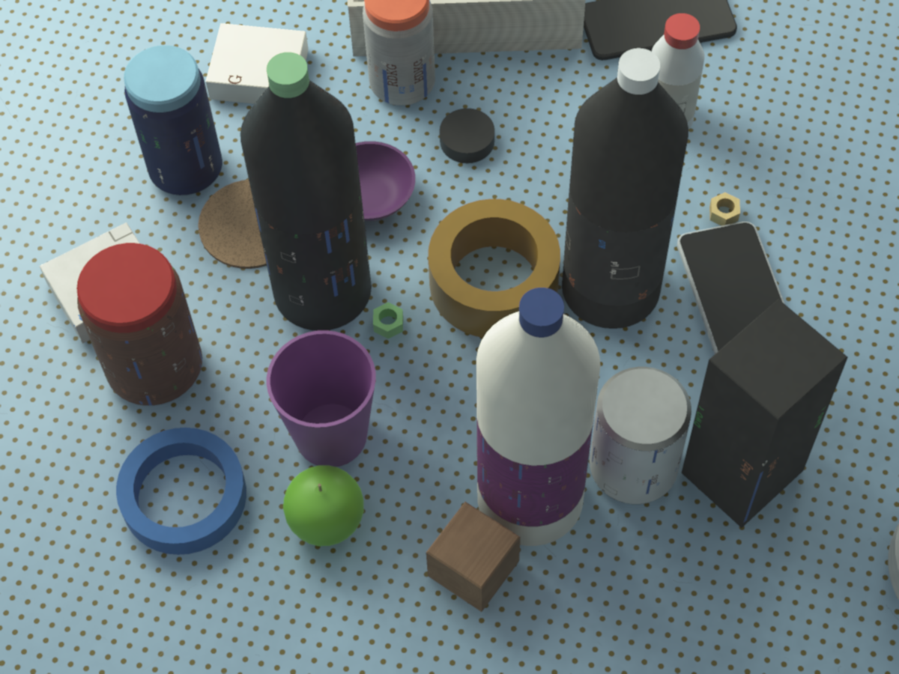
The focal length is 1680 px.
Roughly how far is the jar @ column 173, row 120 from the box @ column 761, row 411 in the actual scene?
about 0.57 meters
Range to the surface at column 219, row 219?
about 1.53 meters
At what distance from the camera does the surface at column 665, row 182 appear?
about 1.29 meters
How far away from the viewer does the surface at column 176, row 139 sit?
about 1.47 meters
